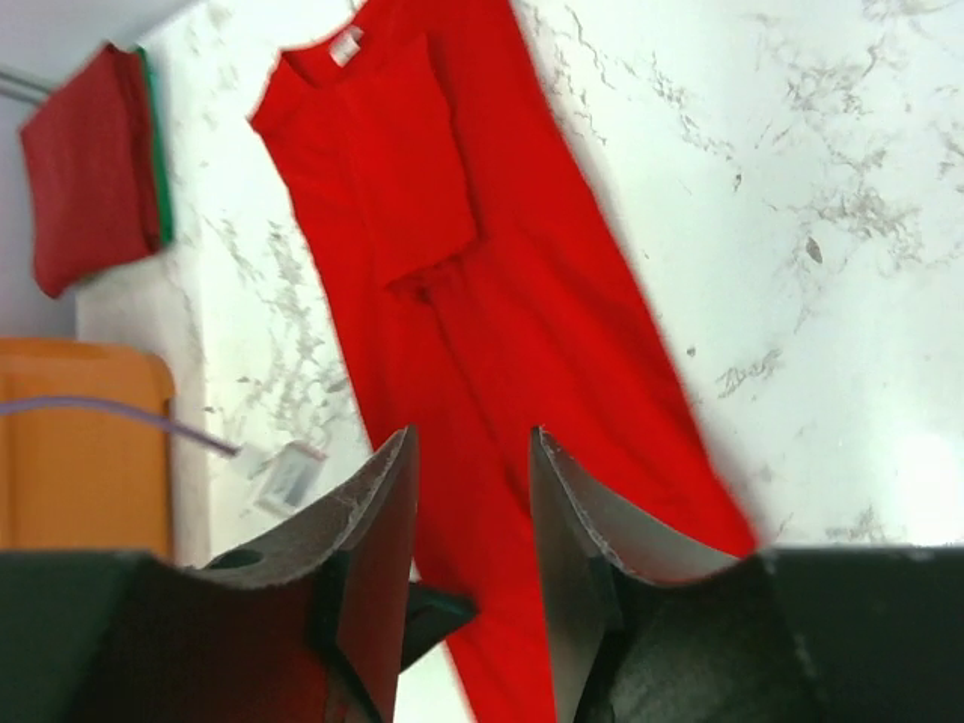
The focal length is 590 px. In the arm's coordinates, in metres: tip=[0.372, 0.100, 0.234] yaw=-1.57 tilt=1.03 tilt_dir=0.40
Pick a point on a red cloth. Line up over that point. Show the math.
Red cloth: pixel (490, 312)
Where the gripper would land: (686, 411)
Gap right in the image ≈ -0.125 m
Gap up in the image ≈ 0.065 m
Image right, in the arm's axes = (cos(yaw), sin(yaw)) = (cos(-1.57), sin(-1.57)) = (0.001, -1.000)
Image up, in the arm's axes = (-sin(yaw), cos(yaw)) = (1.000, 0.001)
Move = gap right * image right + gap up * image up = -0.125 * (0.001, -1.000) + 0.065 * (1.000, 0.001) = (0.065, 0.125) m
Goal = tip + move = (0.372, 0.100) + (0.065, 0.125) = (0.437, 0.225) m
Length of the move = sqrt(0.065^2 + 0.125^2) = 0.141 m
Lined up before the move (within 0.02 m)? 0.141 >= 0.02, so no
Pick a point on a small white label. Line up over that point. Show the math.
Small white label: pixel (347, 45)
Where the gripper would land: (686, 411)
Gap right in the image ≈ -0.259 m
Gap up in the image ≈ 0.294 m
Image right, in the arm's axes = (cos(yaw), sin(yaw)) = (cos(-1.57), sin(-1.57)) = (0.001, -1.000)
Image up, in the arm's axes = (-sin(yaw), cos(yaw)) = (1.000, 0.001)
Move = gap right * image right + gap up * image up = -0.259 * (0.001, -1.000) + 0.294 * (1.000, 0.001) = (0.294, 0.259) m
Goal = tip + move = (0.372, 0.100) + (0.294, 0.259) = (0.666, 0.359) m
Length of the move = sqrt(0.294^2 + 0.259^2) = 0.392 m
Lined up before the move (within 0.02 m)? 0.392 >= 0.02, so no
